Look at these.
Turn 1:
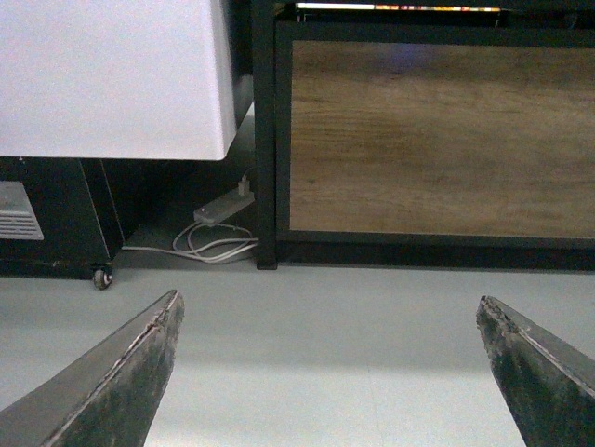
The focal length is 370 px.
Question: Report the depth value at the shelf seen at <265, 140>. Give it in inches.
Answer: 28.8 inches

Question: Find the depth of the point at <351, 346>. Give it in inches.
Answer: 29.5 inches

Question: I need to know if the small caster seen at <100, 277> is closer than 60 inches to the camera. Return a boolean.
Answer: true

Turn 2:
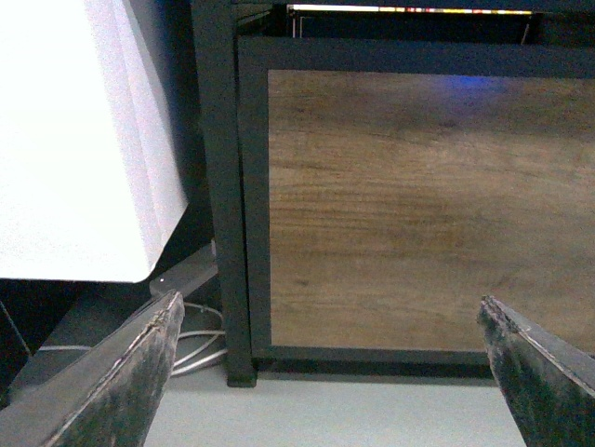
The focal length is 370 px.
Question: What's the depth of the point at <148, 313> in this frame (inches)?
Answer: 3.4 inches

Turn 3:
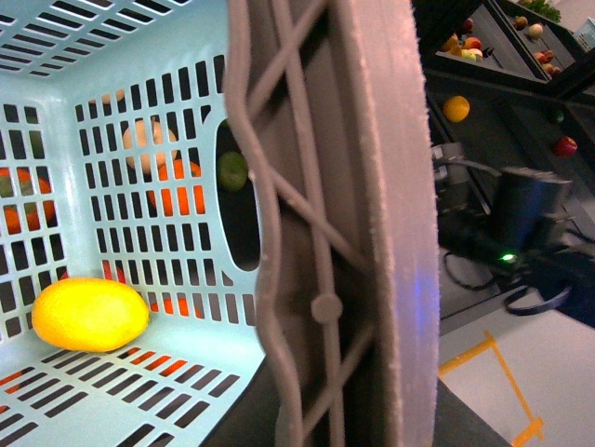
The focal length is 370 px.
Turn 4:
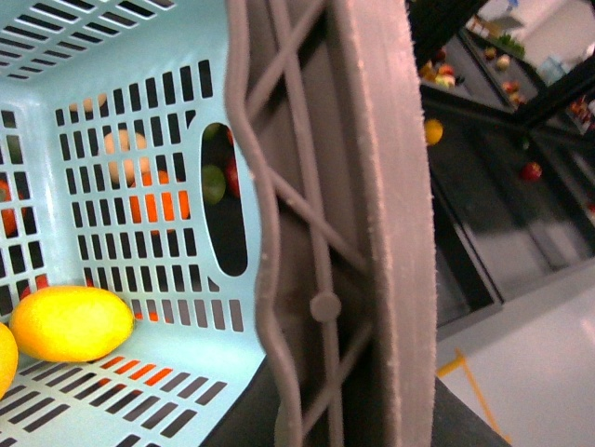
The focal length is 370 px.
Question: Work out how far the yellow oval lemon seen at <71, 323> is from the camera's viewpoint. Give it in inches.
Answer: 10.3 inches

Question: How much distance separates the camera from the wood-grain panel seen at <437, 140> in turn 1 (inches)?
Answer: 29.6 inches

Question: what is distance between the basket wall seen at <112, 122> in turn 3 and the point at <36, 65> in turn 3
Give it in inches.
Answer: 2.4 inches

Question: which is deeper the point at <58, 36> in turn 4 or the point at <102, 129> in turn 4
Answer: the point at <102, 129> in turn 4

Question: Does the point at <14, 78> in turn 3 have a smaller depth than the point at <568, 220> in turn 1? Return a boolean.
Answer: true

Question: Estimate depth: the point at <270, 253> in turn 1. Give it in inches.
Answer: 34.8 inches

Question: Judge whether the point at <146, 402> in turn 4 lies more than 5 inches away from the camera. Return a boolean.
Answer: true

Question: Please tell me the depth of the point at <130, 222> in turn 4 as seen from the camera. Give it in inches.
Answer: 11.0 inches

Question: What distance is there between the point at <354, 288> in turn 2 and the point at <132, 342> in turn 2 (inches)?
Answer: 17.0 inches

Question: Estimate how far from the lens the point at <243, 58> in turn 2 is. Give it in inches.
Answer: 13.3 inches

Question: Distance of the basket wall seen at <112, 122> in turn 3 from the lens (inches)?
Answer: 11.2 inches

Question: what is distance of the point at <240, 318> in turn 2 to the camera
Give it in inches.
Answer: 21.3 inches

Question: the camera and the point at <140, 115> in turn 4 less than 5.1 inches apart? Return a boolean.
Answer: false

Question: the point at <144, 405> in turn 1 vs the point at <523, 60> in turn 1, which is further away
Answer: the point at <523, 60> in turn 1

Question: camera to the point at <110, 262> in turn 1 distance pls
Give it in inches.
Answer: 34.7 inches

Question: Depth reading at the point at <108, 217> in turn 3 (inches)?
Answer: 12.7 inches

